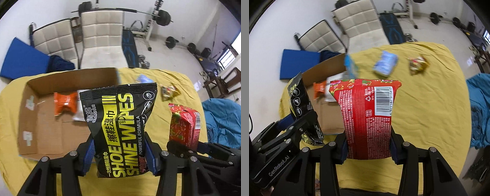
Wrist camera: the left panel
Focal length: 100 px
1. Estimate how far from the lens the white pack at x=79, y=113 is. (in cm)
About 29.0cm from the camera.
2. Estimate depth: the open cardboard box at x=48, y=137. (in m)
I'd estimate 0.280m.
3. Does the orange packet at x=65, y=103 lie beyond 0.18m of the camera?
yes
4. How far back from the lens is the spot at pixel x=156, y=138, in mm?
Estimated at 336mm.
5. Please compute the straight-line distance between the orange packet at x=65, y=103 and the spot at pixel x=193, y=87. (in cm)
Best guess: 63.2cm.
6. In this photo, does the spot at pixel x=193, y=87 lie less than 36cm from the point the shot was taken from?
no
